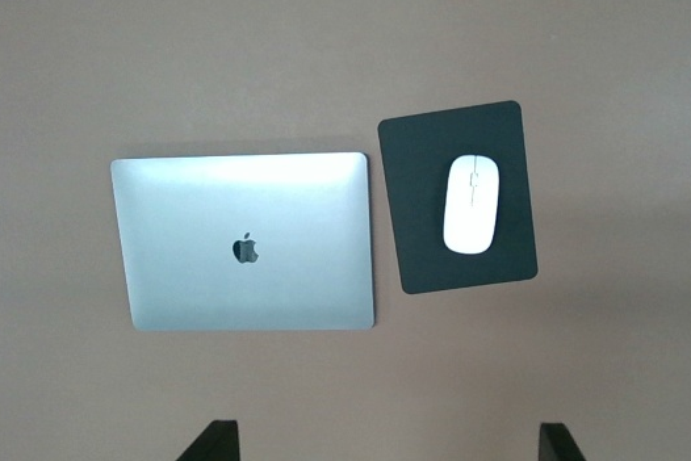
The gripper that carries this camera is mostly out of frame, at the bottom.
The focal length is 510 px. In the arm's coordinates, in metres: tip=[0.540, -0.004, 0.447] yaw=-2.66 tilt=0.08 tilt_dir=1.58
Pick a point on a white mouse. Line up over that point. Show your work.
White mouse: at (473, 175)
Where the gripper would land: (425, 249)
Error right in the picture ≈ 0.056 m
Error up in the picture ≈ 0.087 m
Picture right, in the arm's axes = (cos(yaw), sin(yaw)) = (cos(-2.66), sin(-2.66)) = (-0.886, -0.463)
Picture up, in the arm's axes = (-sin(yaw), cos(yaw)) = (0.463, -0.886)
Move = error right × picture right + error up × picture up = 0.056 × (-0.886, -0.463) + 0.087 × (0.463, -0.886) = (-0.009, -0.103) m
Target = tip + move = (0.540, -0.004) + (-0.009, -0.103) = (0.531, -0.107) m
Length of the move = √((-0.009)² + (-0.103)²) = 0.103 m
Lined up before moving (within 0.02 m)? 0.103 ≥ 0.02, so no
